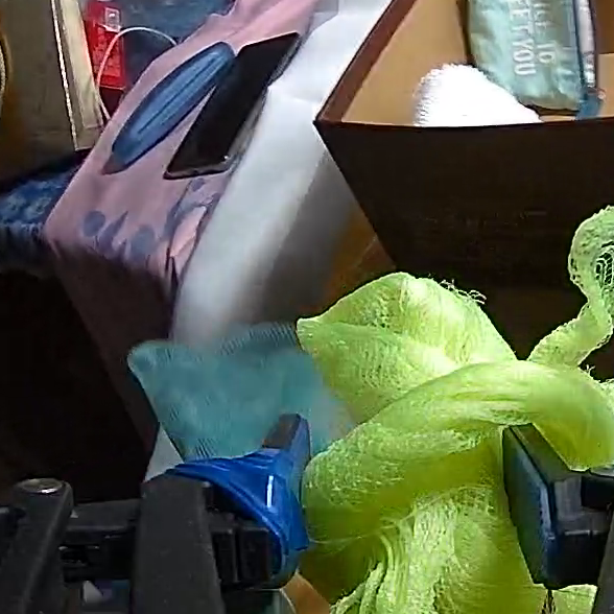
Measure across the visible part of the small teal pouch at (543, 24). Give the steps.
Real size ≈ 7.9 cm
Opposite edges: (467, 32), (594, 20)
Size in the image = √((594 - 467)² + (32 - 20)²) = 128 px
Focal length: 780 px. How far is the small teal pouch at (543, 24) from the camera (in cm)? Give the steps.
Distance from the camera = focal length × real size / size in the image = 780 × 7.9 / 128 = 48.1 cm
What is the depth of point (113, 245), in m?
0.616
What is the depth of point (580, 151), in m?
0.284
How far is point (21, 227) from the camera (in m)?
0.732
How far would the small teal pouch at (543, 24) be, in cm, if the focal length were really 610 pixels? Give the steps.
Distance from the camera = focal length × real size / size in the image = 610 × 7.9 / 128 = 37.6 cm
